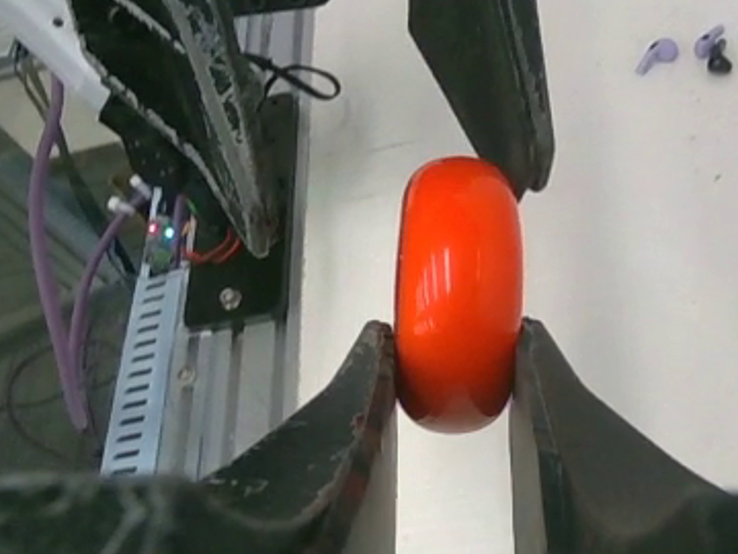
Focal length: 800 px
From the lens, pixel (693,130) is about 49.0 centimeters away.
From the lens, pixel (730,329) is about 41.6 centimeters away.
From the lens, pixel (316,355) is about 49.5 centimeters away.
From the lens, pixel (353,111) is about 59.8 centimeters away.
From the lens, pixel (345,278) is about 51.9 centimeters away.
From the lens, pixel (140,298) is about 57.3 centimeters away.
